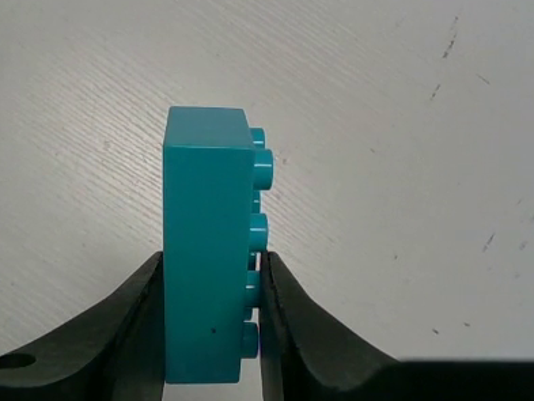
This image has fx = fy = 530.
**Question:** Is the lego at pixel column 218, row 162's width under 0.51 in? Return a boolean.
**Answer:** false

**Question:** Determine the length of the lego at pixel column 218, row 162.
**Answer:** approximately 7 cm

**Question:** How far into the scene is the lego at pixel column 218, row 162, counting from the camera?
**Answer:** approximately 11 cm

